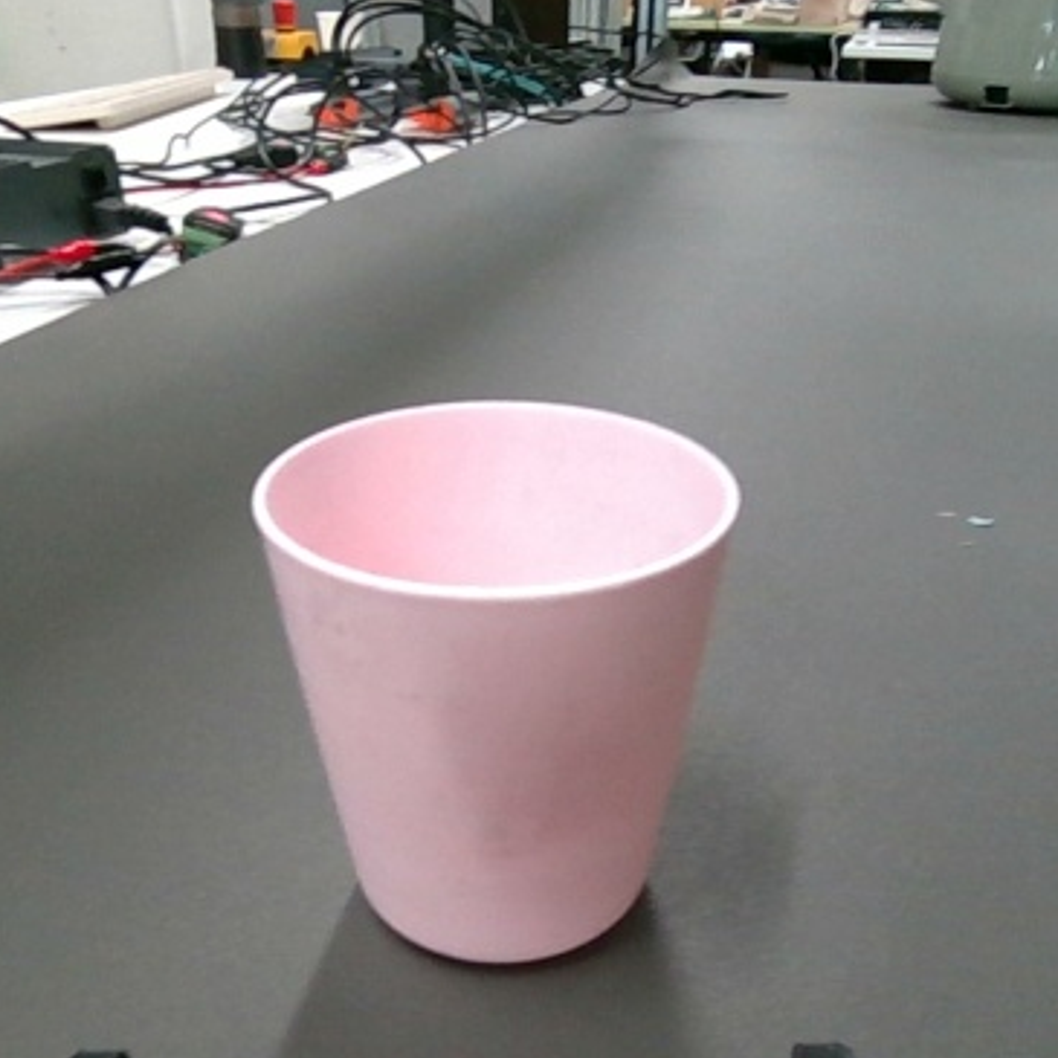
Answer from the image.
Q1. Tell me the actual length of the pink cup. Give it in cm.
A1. approximately 9.8 centimetres

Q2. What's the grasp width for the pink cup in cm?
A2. approximately 6.5 centimetres

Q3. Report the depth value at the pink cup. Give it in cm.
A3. approximately 15.9 centimetres

